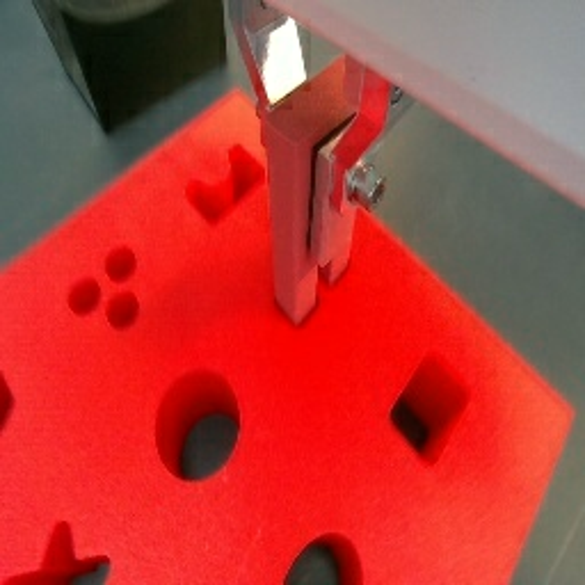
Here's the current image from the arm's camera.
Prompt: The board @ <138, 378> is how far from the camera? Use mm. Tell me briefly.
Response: The board @ <138, 378> lies at roughly 157 mm from the camera.

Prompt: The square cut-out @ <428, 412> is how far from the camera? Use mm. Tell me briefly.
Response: The square cut-out @ <428, 412> lies at roughly 187 mm from the camera.

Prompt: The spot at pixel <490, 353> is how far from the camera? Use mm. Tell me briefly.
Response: The spot at pixel <490, 353> lies at roughly 170 mm from the camera.

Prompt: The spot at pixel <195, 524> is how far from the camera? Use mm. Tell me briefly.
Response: The spot at pixel <195, 524> lies at roughly 136 mm from the camera.

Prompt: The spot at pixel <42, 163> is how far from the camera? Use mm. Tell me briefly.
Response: The spot at pixel <42, 163> lies at roughly 268 mm from the camera.

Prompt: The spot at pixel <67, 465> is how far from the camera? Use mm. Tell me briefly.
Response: The spot at pixel <67, 465> lies at roughly 142 mm from the camera.

